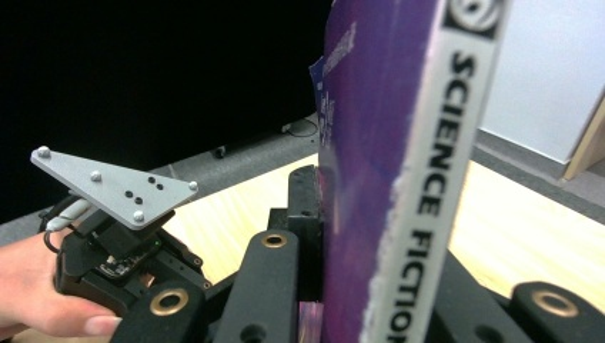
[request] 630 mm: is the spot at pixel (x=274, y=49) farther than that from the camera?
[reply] yes
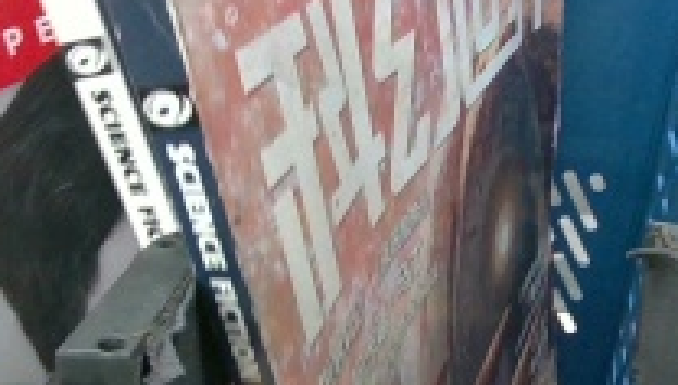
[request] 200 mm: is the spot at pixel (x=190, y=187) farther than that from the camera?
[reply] no
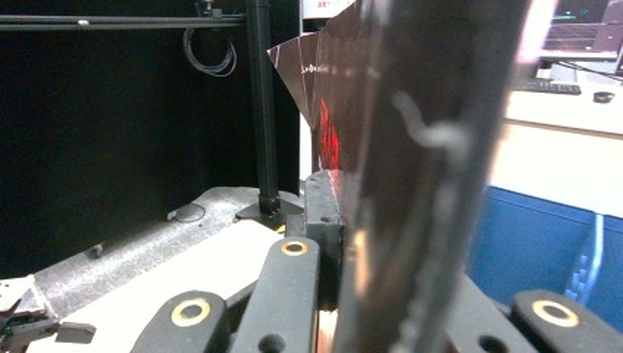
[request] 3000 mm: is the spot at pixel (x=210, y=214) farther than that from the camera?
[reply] no
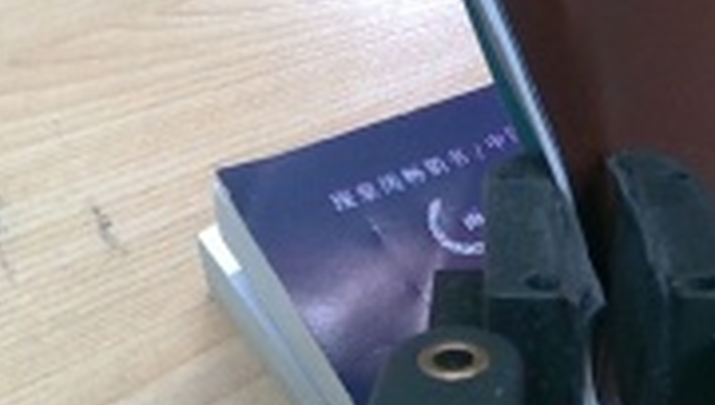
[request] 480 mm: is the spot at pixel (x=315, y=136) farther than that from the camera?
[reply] no
